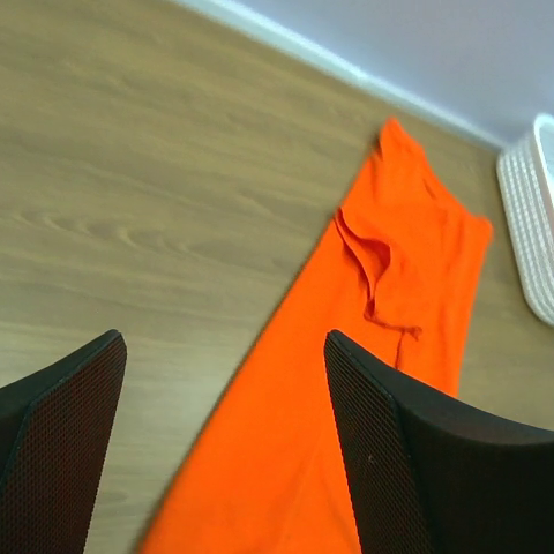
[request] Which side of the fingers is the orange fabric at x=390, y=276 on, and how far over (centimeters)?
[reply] 18.4 to the right
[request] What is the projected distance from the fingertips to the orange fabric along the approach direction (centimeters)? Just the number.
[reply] 26.1
